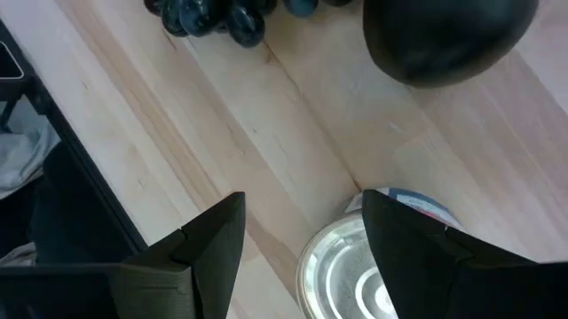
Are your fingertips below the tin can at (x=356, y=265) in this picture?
No

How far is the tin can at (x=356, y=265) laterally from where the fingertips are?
Right by 0.023m

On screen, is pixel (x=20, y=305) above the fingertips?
No

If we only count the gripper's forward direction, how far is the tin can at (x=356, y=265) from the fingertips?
0.009m

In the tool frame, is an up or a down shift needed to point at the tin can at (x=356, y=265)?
Down

